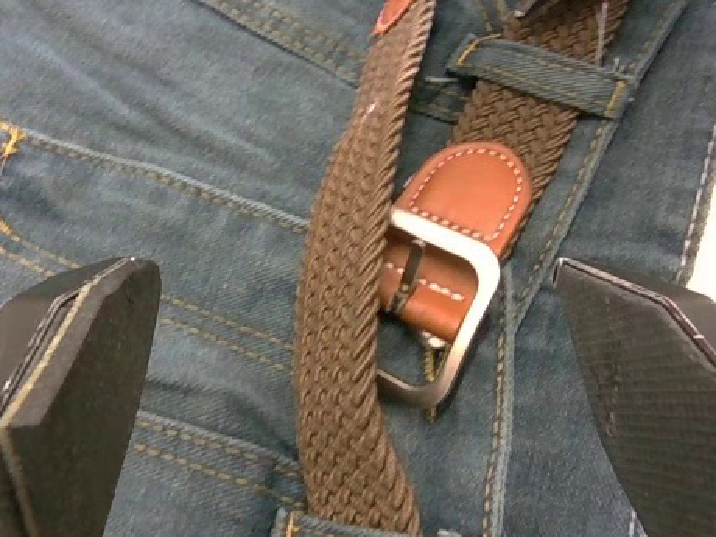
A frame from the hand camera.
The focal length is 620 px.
Looking through the camera, the braided belt at pixel (357, 336) is about 14.8 cm away.
The spot at pixel (635, 24) appears at a camera distance of 16.8 cm.
The Euclidean distance from the buckle at pixel (445, 319) to the braided belt at pixel (357, 336) measures 2.2 cm.
The range from the camera to the spot at pixel (284, 410) is 15.6 cm.
The estimated depth of the buckle at pixel (445, 319) from the camera is 14.9 cm.
From where the picture was taken, the spot at pixel (410, 304) is about 15.1 cm away.
As the crow flies, the spot at pixel (635, 24) to the spot at pixel (284, 410) is 14.4 cm.
